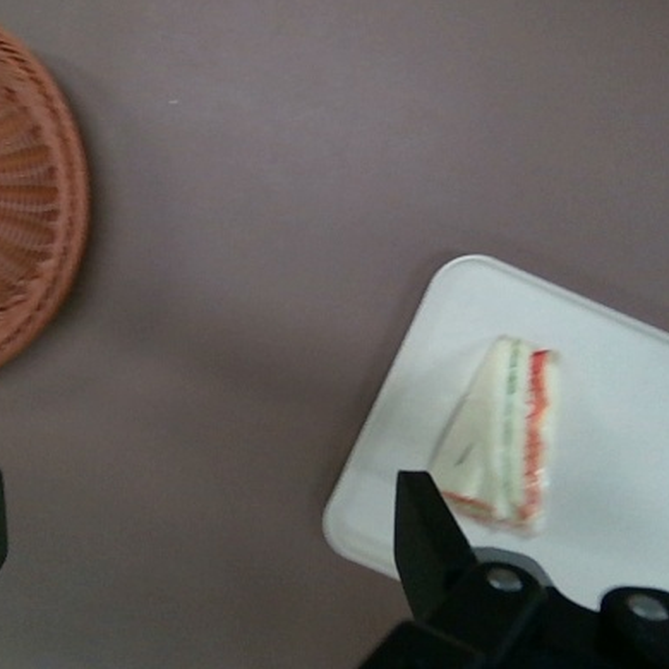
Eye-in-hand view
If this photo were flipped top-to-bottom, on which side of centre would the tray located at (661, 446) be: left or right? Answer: Right.
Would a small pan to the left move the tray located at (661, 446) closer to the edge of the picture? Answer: Yes.
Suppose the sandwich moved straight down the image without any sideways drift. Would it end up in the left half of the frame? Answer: No.
